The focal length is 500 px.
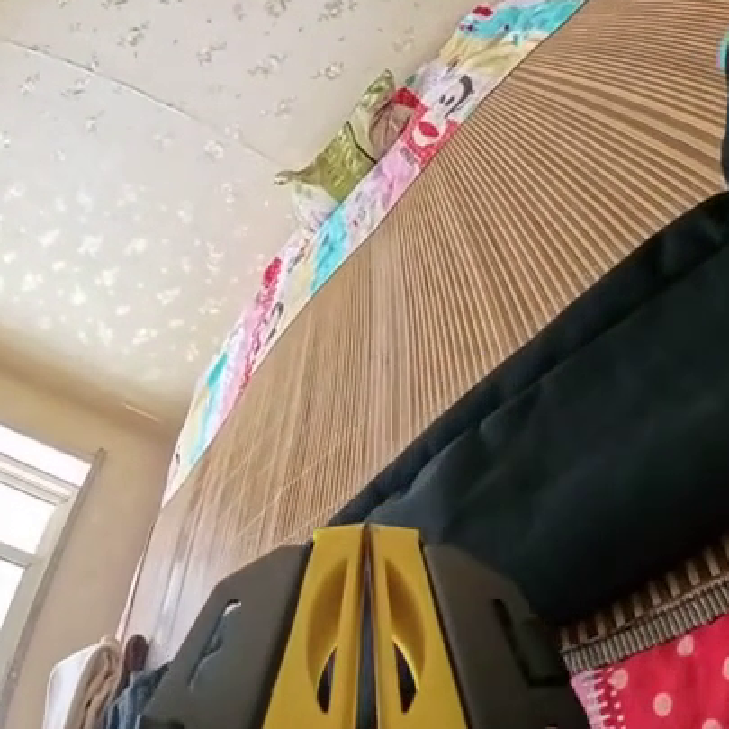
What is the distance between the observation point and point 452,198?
59.4cm

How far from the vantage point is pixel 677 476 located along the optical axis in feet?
0.466

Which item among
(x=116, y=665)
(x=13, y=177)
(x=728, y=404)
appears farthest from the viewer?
(x=13, y=177)

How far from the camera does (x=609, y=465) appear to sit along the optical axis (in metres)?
0.161

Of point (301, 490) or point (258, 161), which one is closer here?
point (301, 490)

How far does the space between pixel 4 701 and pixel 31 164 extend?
65.86 inches

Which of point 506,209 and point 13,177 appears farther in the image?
point 13,177

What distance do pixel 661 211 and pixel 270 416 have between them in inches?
23.37

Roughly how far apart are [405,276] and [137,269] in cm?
137.3

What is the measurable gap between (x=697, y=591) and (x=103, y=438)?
2131 mm

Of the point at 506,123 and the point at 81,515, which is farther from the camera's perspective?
the point at 81,515

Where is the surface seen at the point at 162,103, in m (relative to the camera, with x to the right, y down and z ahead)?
(-0.556, -0.791, 1.362)

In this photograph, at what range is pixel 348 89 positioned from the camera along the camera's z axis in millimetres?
1354

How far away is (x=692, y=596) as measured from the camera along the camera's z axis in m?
0.134

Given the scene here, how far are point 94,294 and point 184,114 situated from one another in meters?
0.718

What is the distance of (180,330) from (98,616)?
105.4cm

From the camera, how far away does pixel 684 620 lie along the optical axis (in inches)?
5.15

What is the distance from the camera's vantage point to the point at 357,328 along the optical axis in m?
0.632

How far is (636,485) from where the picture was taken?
0.495 ft

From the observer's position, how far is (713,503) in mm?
134

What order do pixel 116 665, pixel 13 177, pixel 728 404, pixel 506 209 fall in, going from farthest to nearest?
pixel 13 177 > pixel 116 665 > pixel 506 209 > pixel 728 404

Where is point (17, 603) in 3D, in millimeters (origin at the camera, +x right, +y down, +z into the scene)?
(-1230, 731, 1363)

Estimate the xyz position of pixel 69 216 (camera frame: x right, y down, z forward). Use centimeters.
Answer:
(-95.1, -55.2, 154.1)
